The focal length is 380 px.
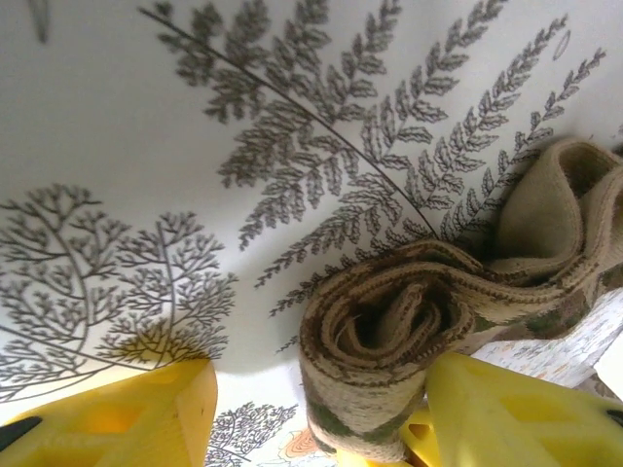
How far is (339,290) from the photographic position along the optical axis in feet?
0.29

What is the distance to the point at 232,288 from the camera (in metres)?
0.08

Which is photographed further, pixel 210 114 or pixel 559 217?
pixel 559 217

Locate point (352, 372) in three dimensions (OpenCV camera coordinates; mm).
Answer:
(8, 29, 80)

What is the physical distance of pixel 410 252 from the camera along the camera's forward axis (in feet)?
0.31

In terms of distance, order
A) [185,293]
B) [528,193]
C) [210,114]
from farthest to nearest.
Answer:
1. [528,193]
2. [185,293]
3. [210,114]

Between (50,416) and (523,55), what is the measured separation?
10.7 cm

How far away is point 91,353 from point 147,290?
18 mm

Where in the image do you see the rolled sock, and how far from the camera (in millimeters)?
(389, 332), 88 millimeters

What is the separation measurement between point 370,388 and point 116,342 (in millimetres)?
52

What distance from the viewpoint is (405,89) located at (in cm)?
6.4

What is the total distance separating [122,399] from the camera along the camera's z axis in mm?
72

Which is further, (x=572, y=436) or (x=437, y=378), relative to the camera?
(x=437, y=378)

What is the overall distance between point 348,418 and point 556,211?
0.07 m

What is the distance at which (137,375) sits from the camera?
0.263 feet

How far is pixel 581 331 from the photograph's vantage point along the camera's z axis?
30.2 cm

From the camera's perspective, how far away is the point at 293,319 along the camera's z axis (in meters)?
0.10

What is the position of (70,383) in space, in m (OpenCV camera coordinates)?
(-0.048, 0.030, 0.074)
